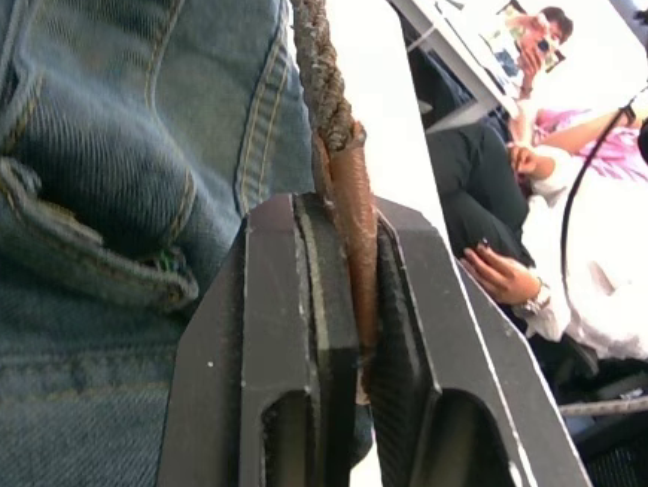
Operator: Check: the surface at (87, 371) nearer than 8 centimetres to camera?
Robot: No.
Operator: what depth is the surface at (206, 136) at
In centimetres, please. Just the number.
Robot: 20.6
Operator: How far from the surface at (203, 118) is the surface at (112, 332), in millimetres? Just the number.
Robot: 99
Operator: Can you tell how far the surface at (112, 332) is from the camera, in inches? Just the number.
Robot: 5.4
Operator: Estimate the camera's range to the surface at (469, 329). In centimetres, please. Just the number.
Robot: 6.5
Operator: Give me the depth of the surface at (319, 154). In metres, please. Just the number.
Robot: 0.073
